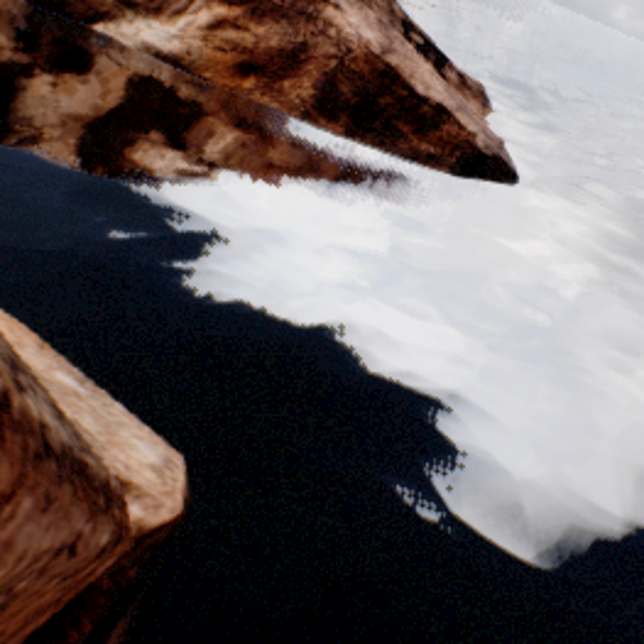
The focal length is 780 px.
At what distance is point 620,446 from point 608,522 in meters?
3.37

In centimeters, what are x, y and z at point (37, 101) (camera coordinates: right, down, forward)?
(-916, -737, 2647)

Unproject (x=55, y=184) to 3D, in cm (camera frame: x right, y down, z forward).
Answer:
(-698, -380, 2183)

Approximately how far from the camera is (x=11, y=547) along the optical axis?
599 cm

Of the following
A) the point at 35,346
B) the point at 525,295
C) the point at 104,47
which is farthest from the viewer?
the point at 104,47

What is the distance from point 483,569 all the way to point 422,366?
20.6 feet

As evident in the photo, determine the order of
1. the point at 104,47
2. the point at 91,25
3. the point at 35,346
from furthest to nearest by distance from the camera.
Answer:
1. the point at 91,25
2. the point at 104,47
3. the point at 35,346

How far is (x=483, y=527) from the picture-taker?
15.6 meters

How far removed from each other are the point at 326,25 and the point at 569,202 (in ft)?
49.8

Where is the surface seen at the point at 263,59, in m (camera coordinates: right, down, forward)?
(-2.60, -12.04, 35.12)

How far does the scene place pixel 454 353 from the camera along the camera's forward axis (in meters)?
21.0

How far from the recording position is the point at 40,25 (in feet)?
110

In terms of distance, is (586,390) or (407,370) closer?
(407,370)

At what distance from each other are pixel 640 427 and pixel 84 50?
26.1m

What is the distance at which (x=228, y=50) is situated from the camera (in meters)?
35.2

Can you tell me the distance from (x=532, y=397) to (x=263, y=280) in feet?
25.2

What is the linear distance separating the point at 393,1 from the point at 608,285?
23.3 meters

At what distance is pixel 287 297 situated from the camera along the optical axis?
814 inches

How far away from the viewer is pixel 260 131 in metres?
31.6

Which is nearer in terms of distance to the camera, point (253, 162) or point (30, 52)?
point (253, 162)

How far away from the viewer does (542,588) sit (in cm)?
1470

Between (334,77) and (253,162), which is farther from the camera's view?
(334,77)

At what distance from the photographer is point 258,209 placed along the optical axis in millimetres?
24899
